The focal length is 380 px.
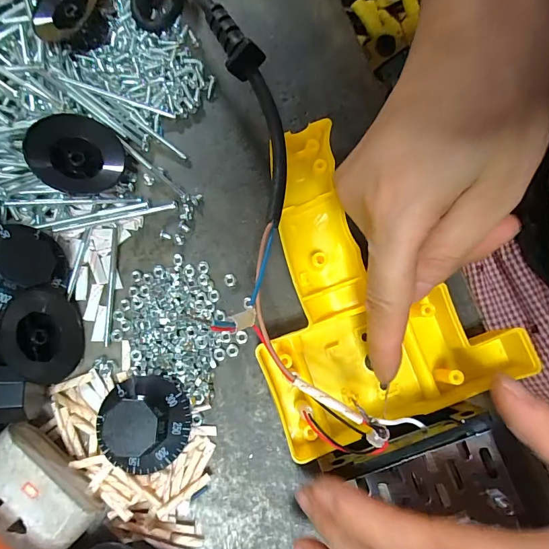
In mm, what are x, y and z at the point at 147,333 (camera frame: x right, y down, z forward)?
(-71, 33, 205)

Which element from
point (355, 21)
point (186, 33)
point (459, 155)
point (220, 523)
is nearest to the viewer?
point (459, 155)

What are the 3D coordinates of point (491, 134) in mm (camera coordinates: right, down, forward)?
(72, -46, 135)

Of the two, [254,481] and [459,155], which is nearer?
[459,155]

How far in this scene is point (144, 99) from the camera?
24.1 centimetres

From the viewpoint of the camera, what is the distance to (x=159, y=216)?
22.8cm

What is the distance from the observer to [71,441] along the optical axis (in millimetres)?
193

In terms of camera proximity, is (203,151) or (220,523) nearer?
(220,523)

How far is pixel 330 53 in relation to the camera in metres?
0.257

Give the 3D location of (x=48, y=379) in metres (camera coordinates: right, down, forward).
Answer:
(-0.120, 0.056, 0.189)

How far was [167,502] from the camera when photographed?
0.592ft

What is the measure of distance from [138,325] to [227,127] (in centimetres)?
13.5

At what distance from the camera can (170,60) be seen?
248mm

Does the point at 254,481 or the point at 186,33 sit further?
the point at 186,33

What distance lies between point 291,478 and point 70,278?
168 millimetres

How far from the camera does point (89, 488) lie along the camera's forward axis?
0.592 feet

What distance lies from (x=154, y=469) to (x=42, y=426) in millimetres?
69

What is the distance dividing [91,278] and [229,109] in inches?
5.36

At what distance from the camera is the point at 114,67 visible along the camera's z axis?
0.785 feet

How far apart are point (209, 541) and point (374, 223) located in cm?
17.7

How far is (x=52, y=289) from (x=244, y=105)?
16.1 centimetres

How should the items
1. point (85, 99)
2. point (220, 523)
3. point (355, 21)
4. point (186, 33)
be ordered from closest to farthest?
point (220, 523) → point (85, 99) → point (186, 33) → point (355, 21)

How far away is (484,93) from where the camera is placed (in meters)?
0.136
